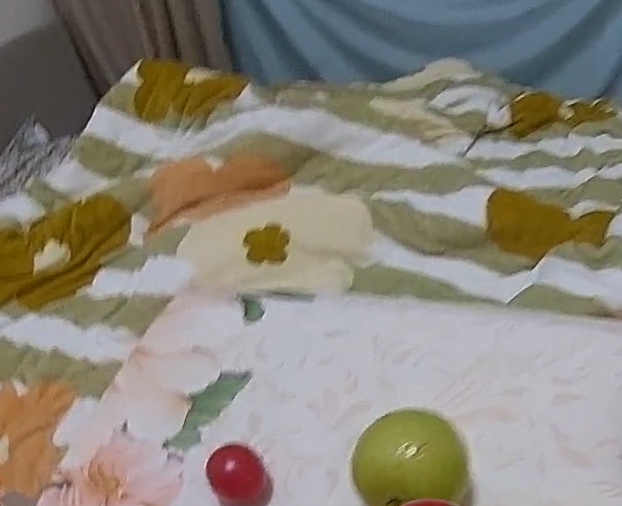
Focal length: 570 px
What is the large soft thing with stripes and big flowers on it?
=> It is a quilt or blanket.
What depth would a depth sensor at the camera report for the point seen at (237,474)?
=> About 26.3 cm
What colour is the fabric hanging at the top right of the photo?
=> It is light blue.
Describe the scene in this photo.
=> A pale surface with a floral pattern is in the foreground, with a few round, fruit-like items resting on it. Behind it is a striped bed cover with large flowers. Curtains hang in the background.
